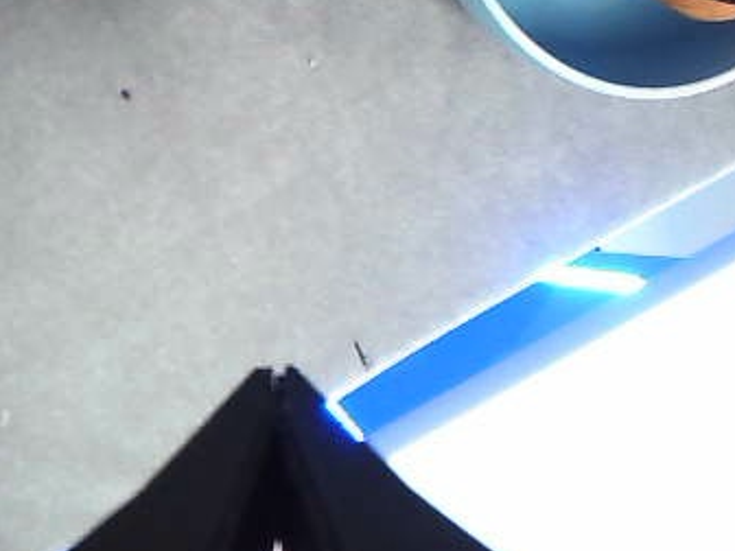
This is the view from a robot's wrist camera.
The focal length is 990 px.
[request] lateral offset of the blue bowl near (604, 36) from the end effector's fingertips. Roughly is fine. Use a full sentence.
[reply] Seen from the wrist camera, the blue bowl is offset from the fingertips by 98 mm right.
[request] Could you estimate how far the blue bowl is from the camera? Roughly is fine. Use a full sentence.
[reply] The camera sees the blue bowl at a depth of 297 mm.
[request] In the image, to point at the blue bowl, up or down for the end effector? Use a full sentence.
[reply] Going by the hand-eye camera, the hand must shift toward the blue bowl up.
